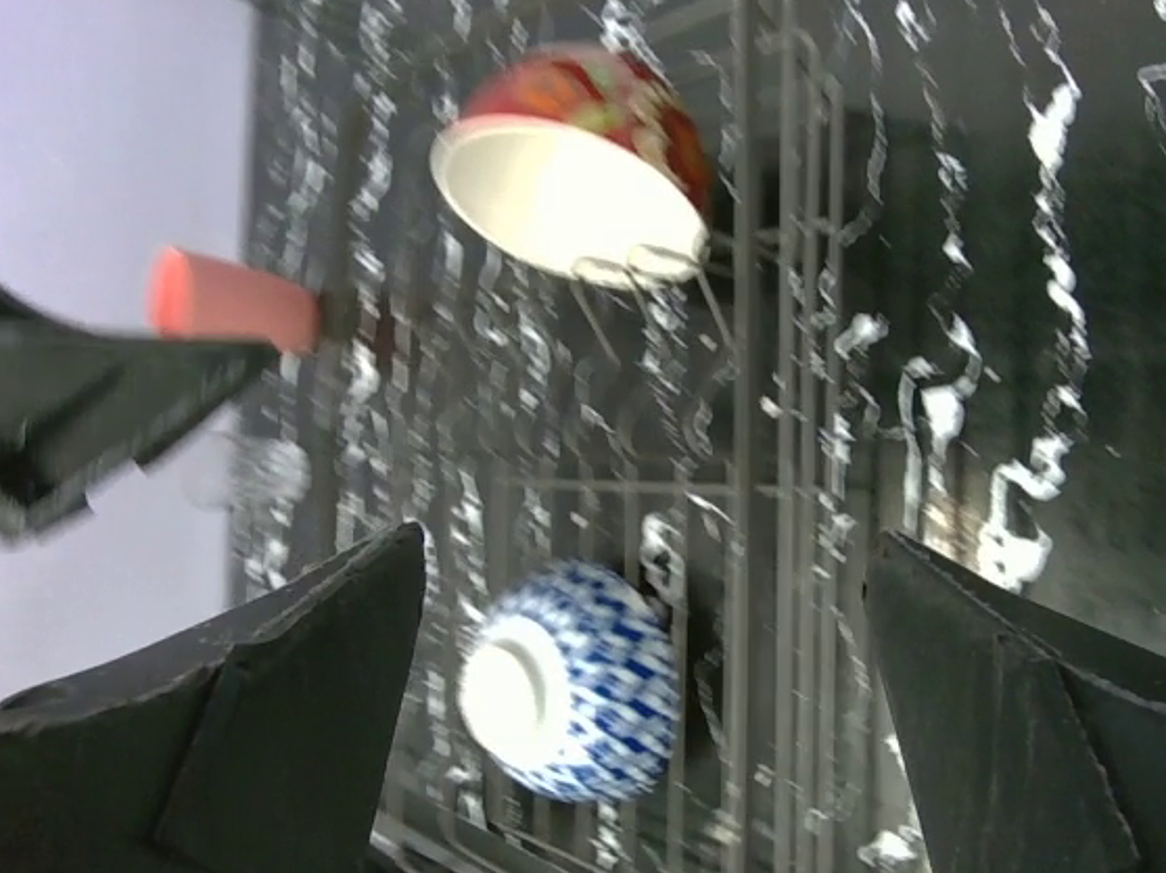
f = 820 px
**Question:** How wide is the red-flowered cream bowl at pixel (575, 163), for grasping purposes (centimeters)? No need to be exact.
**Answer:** About 11 cm.

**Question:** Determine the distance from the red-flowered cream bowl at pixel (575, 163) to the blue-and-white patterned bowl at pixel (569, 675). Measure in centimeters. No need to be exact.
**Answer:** About 21 cm.

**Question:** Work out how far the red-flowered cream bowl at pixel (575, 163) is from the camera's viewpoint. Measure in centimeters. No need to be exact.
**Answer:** About 31 cm.

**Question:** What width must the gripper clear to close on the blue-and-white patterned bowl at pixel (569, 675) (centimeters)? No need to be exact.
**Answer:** About 10 cm.

